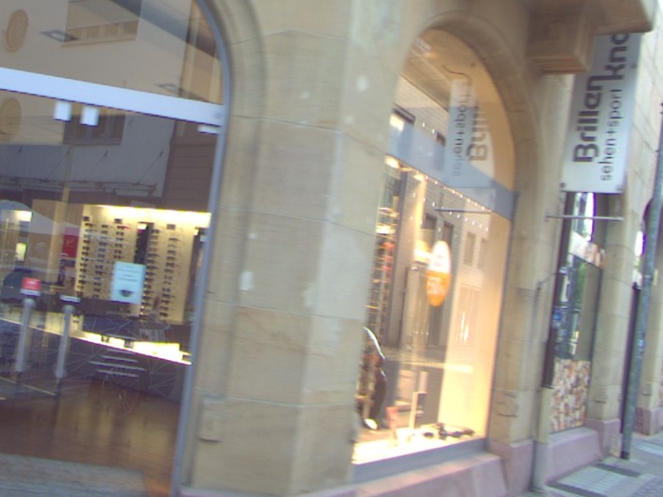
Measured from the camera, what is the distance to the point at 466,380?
7468 millimetres

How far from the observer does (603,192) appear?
24.2 ft

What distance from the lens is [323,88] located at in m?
3.89

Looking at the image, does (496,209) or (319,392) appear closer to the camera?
(319,392)

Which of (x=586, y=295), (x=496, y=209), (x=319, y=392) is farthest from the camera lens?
(x=586, y=295)

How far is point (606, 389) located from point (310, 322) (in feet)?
26.1

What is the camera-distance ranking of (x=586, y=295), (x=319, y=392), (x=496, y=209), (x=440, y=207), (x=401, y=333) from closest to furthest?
(x=319, y=392)
(x=401, y=333)
(x=496, y=209)
(x=440, y=207)
(x=586, y=295)

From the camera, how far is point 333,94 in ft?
12.8

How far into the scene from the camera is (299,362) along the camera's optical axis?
3.81m

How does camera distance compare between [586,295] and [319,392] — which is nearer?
[319,392]

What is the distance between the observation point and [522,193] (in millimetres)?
7362

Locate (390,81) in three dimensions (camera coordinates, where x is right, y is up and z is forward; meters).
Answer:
(0.30, 0.87, 4.37)

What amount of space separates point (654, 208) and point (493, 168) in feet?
23.2

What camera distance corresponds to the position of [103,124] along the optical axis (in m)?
3.85

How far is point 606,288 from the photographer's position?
10.9 meters

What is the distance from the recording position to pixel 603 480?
932 cm

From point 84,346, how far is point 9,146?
5745 mm

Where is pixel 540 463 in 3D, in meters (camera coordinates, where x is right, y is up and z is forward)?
(1.87, -1.91, 7.67)

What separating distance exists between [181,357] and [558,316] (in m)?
4.27

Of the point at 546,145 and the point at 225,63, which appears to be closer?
the point at 225,63

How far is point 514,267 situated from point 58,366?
6105 millimetres

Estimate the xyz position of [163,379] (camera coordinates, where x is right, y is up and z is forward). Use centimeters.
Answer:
(-203, -154, 925)

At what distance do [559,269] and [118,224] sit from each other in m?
5.26
